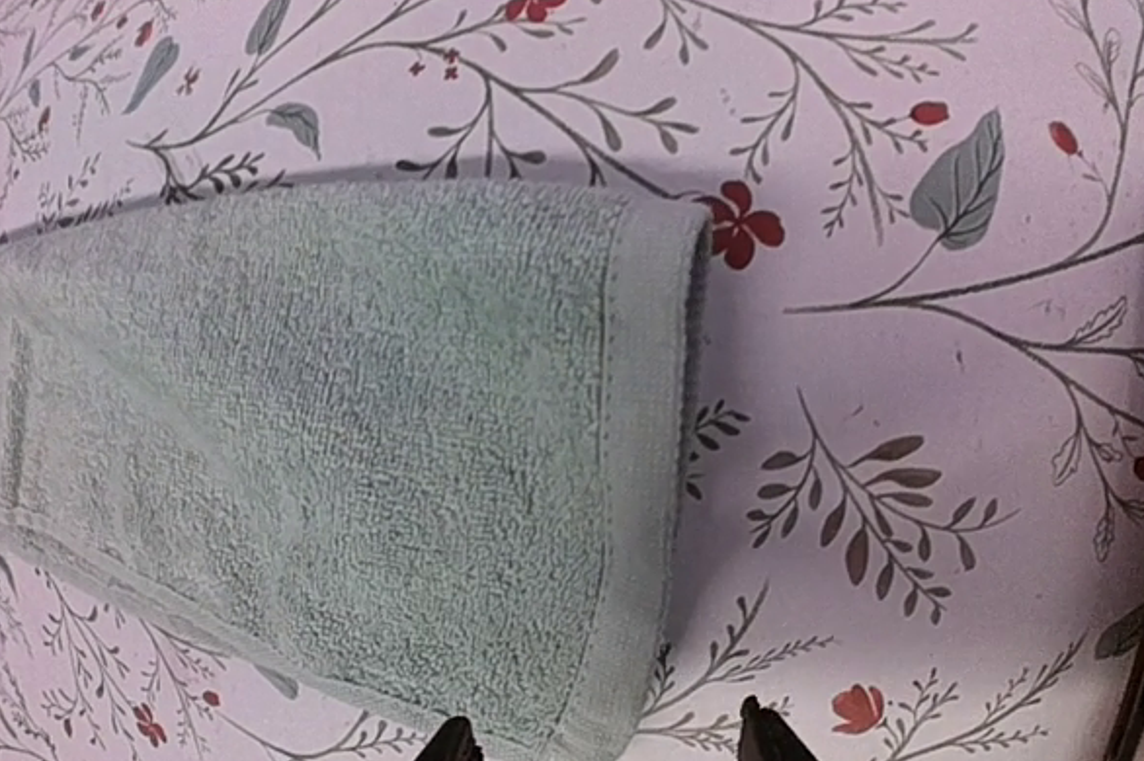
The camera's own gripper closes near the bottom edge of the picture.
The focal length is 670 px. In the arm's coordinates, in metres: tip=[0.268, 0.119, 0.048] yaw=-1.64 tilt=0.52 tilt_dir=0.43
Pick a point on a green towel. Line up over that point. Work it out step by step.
Green towel: pixel (350, 432)
Going straight down, the gripper lands at: (659, 656)
Gap right in the image ≈ -0.069 m
Gap up in the image ≈ 0.047 m
Image right, in the arm's axes = (cos(yaw), sin(yaw)) = (cos(-1.64), sin(-1.64)) = (-0.069, -0.998)
Image up, in the arm's axes = (-sin(yaw), cos(yaw)) = (0.998, -0.069)
Move = gap right × image right + gap up × image up = -0.069 × (-0.069, -0.998) + 0.047 × (0.998, -0.069) = (0.052, 0.066) m
Target = tip + move = (0.268, 0.119) + (0.052, 0.066) = (0.320, 0.185) m
Distance to move = √(0.052² + 0.066²) = 0.084 m
Lined up before moving (within 0.02 m)? 0.084 ≥ 0.02, so no
